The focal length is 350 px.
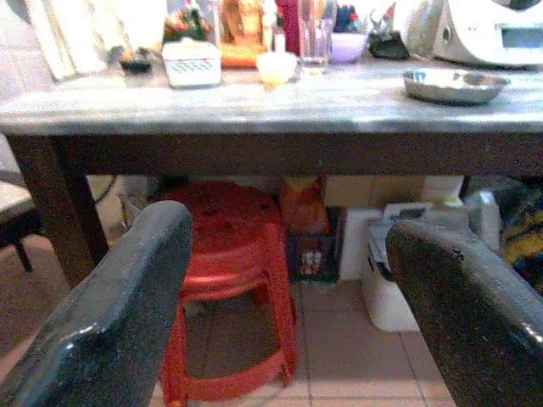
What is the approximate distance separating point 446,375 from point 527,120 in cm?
48.8

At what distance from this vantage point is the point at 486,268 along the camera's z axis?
0.224 ft

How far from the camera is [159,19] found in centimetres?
101.5

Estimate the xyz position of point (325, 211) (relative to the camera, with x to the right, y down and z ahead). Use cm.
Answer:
(16.8, 2.6, 110.6)

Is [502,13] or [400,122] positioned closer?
[400,122]

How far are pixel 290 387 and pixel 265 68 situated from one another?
0.772 m

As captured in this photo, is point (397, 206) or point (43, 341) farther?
point (397, 206)

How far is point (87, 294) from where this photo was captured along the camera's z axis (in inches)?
2.39

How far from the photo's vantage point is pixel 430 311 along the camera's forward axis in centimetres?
8.3

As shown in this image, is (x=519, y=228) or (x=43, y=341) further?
(x=519, y=228)

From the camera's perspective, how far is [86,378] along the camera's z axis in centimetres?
5.2

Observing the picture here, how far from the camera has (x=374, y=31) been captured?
38.12 inches

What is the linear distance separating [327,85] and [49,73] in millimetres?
965

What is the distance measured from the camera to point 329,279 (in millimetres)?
1198

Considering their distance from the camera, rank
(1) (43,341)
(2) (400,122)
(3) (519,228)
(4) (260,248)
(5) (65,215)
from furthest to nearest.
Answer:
1. (3) (519,228)
2. (4) (260,248)
3. (5) (65,215)
4. (2) (400,122)
5. (1) (43,341)

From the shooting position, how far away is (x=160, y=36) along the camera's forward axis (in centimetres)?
90.7

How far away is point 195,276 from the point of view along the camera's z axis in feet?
2.086

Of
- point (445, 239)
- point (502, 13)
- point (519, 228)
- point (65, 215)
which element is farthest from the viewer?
point (519, 228)

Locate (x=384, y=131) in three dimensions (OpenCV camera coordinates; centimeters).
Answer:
(14.6, -9.5, 44.8)

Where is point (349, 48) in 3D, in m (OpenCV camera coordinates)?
(0.190, -0.383, 0.843)

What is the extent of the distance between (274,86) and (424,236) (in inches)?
22.91

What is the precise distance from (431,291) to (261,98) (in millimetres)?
506

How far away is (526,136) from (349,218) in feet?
2.033
